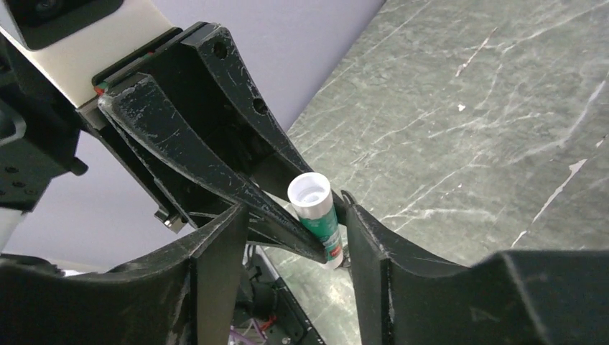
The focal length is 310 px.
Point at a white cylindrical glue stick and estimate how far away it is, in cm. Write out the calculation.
Location: (309, 190)
Edge pixels: (303, 224), (336, 217)
Apparent span = sqrt((336 - 303)^2 + (224 - 217)^2) = 34 px
Actual span ≈ 1.8 cm
Distance = focal length * actual span / apparent span = 310 * 1.8 / 34 = 16.4 cm
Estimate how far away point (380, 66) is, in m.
0.649
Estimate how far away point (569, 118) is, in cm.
41.1
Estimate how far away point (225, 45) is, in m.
0.148
